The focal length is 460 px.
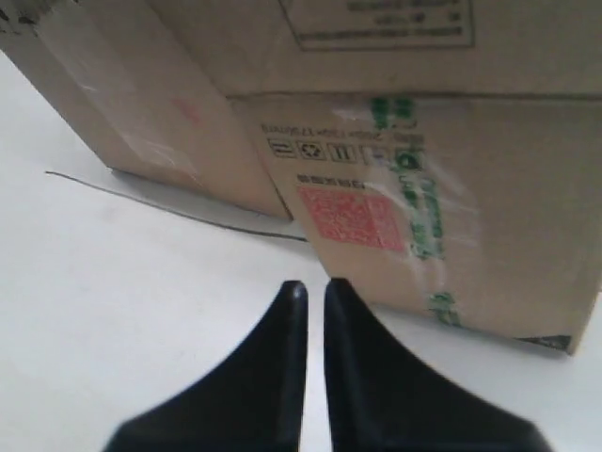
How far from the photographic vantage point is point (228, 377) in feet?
0.234

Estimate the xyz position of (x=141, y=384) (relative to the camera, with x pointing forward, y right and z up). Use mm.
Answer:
(311, -105, -117)

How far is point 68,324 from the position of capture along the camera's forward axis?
0.355 m

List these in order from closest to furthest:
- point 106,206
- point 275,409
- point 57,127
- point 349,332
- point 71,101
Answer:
point 275,409 < point 349,332 < point 71,101 < point 106,206 < point 57,127

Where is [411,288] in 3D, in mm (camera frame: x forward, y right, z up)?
(263, 63, -45)

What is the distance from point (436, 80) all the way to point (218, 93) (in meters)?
0.149

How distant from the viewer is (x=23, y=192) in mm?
465

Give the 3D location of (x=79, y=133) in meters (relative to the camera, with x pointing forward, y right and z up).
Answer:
(0.408, -0.192, 0.066)

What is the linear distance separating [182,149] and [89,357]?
163 millimetres

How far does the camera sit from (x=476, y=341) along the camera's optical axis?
0.916ft

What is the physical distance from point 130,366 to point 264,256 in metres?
0.119

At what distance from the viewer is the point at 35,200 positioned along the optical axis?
1.489 feet

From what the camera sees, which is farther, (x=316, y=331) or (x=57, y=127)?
(x=57, y=127)

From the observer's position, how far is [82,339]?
344mm

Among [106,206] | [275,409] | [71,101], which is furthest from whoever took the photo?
[106,206]

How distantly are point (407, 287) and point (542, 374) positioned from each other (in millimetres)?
88

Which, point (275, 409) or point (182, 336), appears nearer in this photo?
point (275, 409)

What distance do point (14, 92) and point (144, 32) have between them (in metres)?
0.453

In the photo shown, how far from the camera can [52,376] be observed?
0.331 meters

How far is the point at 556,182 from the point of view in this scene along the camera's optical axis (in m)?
0.150

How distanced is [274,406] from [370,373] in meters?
0.018

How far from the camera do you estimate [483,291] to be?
0.232 m

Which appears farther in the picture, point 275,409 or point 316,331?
point 316,331
